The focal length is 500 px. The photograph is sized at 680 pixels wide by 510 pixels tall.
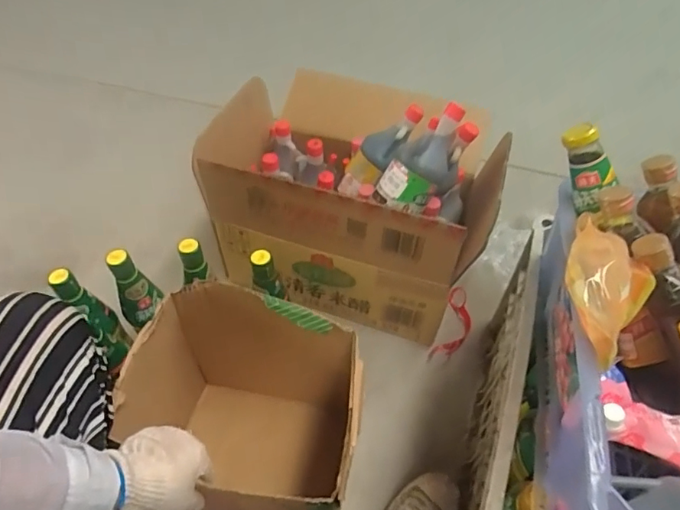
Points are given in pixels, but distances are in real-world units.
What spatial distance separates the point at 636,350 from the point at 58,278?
74.6 centimetres

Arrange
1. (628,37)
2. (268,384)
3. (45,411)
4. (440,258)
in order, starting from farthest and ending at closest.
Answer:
(628,37)
(268,384)
(440,258)
(45,411)

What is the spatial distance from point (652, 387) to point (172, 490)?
0.55m

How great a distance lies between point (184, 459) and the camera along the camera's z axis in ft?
1.65

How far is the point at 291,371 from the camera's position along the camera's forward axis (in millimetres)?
757

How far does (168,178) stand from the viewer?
1147mm

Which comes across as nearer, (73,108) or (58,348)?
(58,348)

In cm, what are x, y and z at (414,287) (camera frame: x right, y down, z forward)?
(12.0, 5.2, 79.9)

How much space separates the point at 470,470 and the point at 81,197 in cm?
101.2

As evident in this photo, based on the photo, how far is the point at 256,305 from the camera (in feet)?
2.24

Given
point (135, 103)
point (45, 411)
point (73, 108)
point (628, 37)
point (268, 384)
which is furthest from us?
point (628, 37)

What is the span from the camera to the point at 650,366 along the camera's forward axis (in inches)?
22.89

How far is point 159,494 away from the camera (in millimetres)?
474

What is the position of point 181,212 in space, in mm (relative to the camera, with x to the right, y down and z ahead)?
(-370, -100, 1167)

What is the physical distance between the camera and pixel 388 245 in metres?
0.74

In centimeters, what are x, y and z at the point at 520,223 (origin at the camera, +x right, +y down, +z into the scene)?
(38.5, -6.7, 106.3)

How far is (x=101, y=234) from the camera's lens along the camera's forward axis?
1.18m

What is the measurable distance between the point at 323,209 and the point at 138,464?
41.4cm

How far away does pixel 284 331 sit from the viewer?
69.9cm

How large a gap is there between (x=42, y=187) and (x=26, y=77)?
25.0 centimetres

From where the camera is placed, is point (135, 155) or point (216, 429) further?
point (135, 155)

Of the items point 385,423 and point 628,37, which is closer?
point 385,423

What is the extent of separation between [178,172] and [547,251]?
813mm
